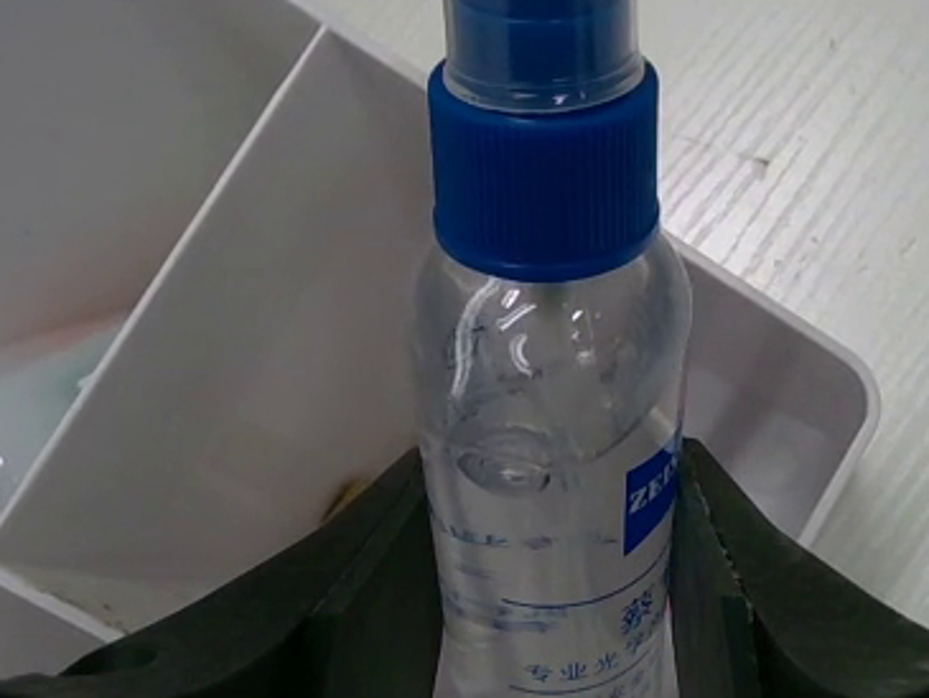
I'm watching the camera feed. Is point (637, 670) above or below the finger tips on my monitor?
Point (637, 670) appears below the finger tips in the frame.
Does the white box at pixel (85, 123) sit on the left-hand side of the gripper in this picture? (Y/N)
Y.
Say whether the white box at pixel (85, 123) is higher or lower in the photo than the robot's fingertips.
The white box at pixel (85, 123) is higher in the photo.
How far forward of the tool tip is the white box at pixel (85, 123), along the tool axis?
Looks like 56 mm.
